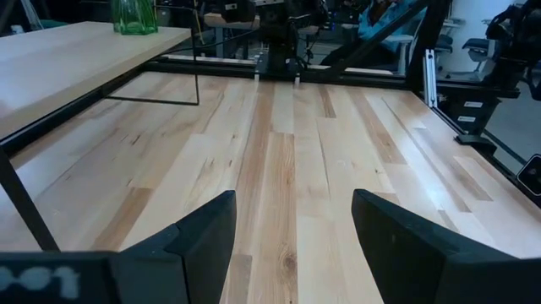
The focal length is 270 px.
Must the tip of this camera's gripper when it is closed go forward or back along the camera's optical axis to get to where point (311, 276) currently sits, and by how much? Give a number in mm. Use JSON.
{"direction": "forward", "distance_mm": 146}

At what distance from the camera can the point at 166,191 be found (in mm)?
342

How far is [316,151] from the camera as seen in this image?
1.458 feet

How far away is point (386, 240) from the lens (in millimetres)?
81

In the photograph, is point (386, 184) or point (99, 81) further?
point (386, 184)

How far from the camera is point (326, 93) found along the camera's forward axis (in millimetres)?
677

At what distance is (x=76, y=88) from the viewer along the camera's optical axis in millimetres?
230

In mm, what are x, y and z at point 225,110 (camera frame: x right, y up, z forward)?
(-96, 91, 558)

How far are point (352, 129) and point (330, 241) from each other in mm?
281

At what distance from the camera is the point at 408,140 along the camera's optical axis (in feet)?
1.621

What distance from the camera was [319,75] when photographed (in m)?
0.734

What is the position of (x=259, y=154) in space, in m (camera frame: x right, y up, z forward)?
(-0.020, 0.001, 0.427)

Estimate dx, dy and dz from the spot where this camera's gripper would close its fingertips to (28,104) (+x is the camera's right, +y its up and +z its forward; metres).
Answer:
(-0.183, 0.055, 0.083)

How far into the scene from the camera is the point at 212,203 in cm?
9.0

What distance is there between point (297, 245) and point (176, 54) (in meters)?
0.722

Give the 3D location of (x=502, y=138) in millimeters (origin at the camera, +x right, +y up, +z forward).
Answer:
(2145, 155, 2521)

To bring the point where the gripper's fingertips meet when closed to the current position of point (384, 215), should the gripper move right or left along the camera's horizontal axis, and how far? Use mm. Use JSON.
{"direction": "right", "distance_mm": 24}

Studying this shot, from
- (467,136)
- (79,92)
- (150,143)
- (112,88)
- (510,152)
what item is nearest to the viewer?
(79,92)

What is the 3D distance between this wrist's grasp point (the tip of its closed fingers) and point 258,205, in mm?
228

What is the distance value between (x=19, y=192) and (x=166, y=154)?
23.0 cm

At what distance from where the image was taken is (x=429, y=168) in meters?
0.420

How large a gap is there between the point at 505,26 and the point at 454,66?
12.292 feet

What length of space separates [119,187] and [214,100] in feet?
1.015

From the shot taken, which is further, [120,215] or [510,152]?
[510,152]

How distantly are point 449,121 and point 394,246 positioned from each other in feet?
2.033

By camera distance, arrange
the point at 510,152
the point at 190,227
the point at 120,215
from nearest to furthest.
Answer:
the point at 190,227
the point at 120,215
the point at 510,152

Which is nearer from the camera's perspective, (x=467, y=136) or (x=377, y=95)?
(x=467, y=136)
